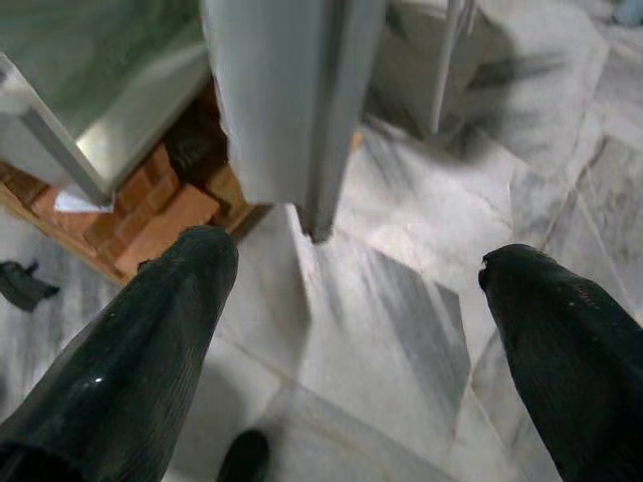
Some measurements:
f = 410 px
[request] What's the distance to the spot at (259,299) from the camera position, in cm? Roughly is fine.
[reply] approximately 76 cm
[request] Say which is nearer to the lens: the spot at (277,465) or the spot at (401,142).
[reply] the spot at (277,465)
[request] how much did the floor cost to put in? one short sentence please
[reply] i can't tell what the floor cost from a photo.
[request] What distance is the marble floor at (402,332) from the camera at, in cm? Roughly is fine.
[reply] approximately 77 cm
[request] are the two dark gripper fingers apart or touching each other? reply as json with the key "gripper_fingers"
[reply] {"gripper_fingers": "apart"}
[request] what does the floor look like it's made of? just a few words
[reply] marble or marble-look stone slabs
